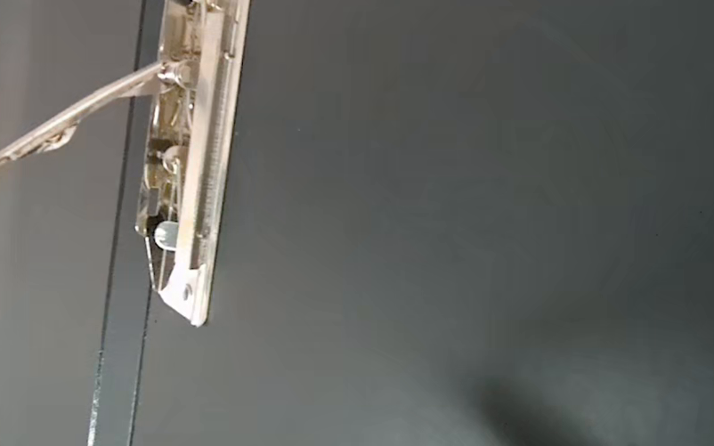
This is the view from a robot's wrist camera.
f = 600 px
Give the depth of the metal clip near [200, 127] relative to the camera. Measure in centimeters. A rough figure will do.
18 centimeters
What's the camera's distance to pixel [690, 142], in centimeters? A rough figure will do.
8 centimeters
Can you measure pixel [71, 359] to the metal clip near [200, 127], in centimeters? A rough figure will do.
12 centimeters
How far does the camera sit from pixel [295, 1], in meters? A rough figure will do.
0.15 meters
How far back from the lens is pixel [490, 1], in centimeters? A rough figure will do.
11 centimeters
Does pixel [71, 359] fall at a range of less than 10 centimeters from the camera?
No
